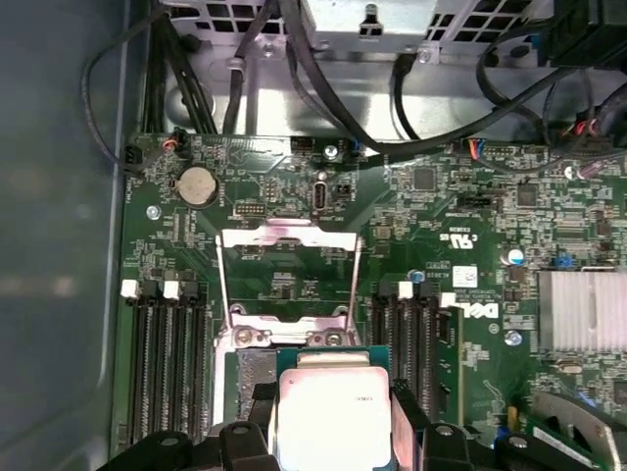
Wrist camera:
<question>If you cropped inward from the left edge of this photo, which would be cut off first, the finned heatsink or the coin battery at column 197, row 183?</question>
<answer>the coin battery</answer>
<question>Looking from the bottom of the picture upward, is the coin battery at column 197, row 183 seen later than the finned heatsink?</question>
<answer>yes</answer>
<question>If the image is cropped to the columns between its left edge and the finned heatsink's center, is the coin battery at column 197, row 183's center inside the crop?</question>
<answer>yes</answer>
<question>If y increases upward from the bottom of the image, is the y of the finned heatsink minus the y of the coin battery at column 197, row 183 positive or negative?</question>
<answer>negative</answer>
